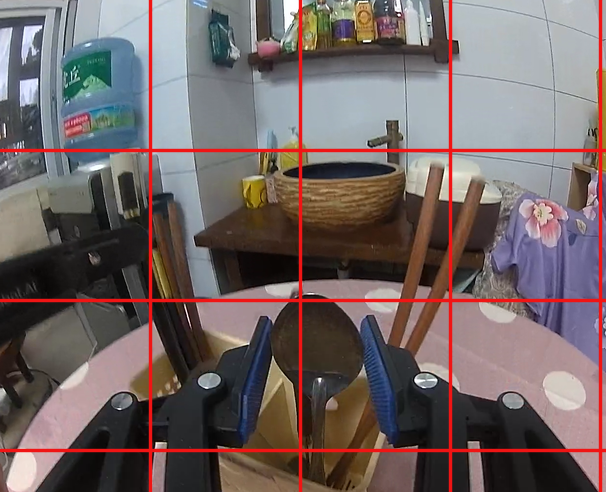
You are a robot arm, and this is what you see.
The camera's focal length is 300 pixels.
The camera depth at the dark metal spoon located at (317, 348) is 12.4 cm.
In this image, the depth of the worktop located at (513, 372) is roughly 28.6 cm.
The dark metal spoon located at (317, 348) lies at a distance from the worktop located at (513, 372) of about 32.6 cm.
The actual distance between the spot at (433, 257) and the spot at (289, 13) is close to 106.4 cm.
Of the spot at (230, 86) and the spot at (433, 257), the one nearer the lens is the spot at (433, 257).
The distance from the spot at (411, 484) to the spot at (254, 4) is 145.9 cm.
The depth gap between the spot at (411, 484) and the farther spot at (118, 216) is 55.4 cm.
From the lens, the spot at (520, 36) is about 66.5 cm away.
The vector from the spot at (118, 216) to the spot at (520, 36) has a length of 149.0 cm.
